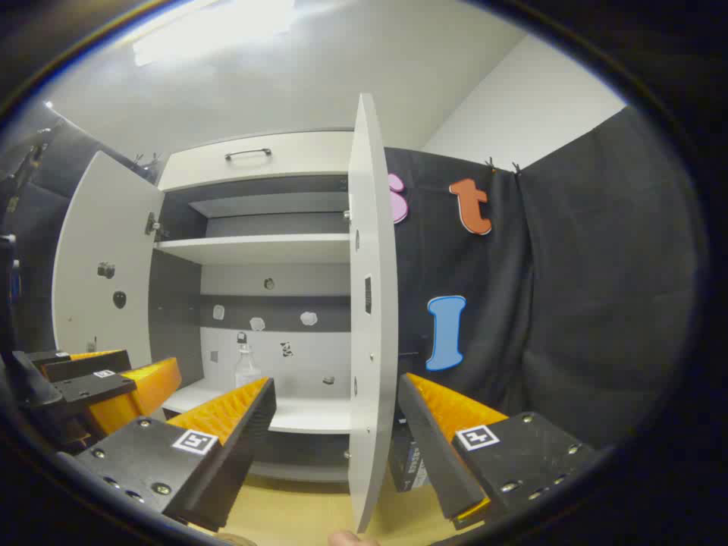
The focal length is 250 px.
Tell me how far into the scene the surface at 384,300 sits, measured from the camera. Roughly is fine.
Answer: 8 in or so.
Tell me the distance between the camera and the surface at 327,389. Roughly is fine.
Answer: Close to 26 in.
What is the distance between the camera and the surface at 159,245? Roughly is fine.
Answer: The camera is 17 in from the surface at 159,245.
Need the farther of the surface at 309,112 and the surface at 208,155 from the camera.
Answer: The surface at 309,112 is deeper.
